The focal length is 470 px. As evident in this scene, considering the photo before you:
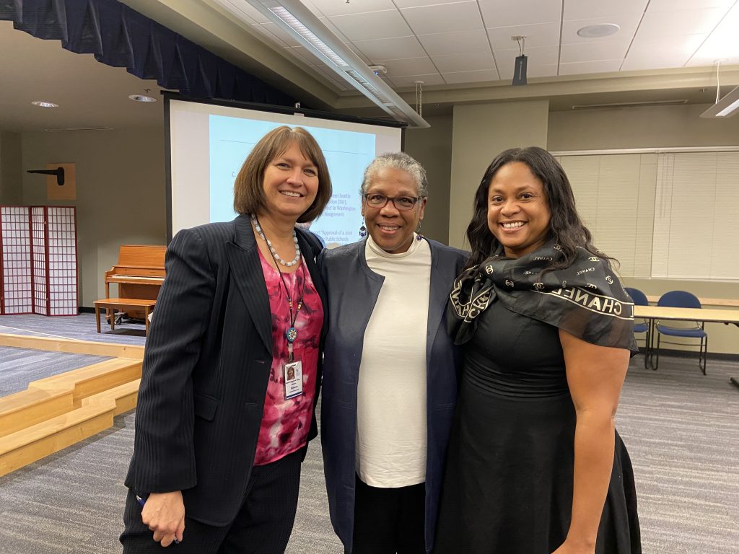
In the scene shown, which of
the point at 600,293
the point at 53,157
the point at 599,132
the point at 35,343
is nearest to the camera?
the point at 600,293

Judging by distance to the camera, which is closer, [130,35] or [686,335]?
[130,35]

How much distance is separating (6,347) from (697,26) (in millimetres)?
7671

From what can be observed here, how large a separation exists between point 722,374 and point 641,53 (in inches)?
138

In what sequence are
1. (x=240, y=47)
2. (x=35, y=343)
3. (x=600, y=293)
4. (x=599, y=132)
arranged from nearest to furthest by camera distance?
(x=600, y=293) < (x=240, y=47) < (x=35, y=343) < (x=599, y=132)

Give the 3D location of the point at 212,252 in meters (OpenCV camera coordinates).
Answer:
(-0.37, -0.06, 1.11)

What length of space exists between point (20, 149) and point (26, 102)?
8.77 feet

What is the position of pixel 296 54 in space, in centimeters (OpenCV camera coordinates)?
(-73, -222, 473)

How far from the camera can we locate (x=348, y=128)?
4.41 m

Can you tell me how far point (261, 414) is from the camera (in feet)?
3.75

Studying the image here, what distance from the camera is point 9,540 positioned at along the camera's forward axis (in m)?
2.18

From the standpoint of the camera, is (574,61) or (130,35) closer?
(130,35)

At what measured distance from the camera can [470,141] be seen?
6.01 meters

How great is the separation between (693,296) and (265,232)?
5832 mm

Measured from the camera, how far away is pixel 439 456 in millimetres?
1320

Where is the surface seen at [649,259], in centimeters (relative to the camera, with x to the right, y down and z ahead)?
(358, -23, 605)

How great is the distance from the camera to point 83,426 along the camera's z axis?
3.22m

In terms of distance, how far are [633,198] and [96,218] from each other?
8496 millimetres

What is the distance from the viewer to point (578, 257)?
3.67ft

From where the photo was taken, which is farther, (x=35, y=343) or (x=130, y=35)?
(x=35, y=343)

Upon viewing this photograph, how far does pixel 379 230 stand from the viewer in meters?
1.42

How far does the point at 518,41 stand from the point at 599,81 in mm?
1594

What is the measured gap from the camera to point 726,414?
3941mm
